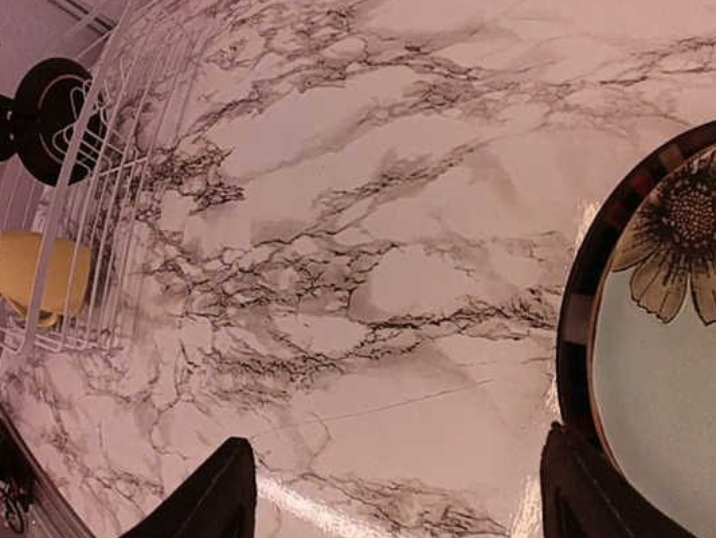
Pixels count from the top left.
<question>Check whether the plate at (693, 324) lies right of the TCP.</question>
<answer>Yep.</answer>
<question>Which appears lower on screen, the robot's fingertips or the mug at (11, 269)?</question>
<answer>The robot's fingertips.</answer>
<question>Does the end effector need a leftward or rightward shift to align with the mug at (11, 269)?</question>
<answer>Left.</answer>
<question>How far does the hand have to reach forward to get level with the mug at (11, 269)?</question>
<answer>22.7 centimeters.</answer>
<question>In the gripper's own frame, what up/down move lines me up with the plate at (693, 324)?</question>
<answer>3.3 centimeters down.</answer>
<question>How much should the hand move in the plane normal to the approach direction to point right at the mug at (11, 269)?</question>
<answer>36.0 centimeters left, 9.8 centimeters down.</answer>
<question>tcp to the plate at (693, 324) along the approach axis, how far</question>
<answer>8.0 centimeters.</answer>
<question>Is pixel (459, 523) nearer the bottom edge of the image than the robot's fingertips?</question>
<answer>Yep.</answer>
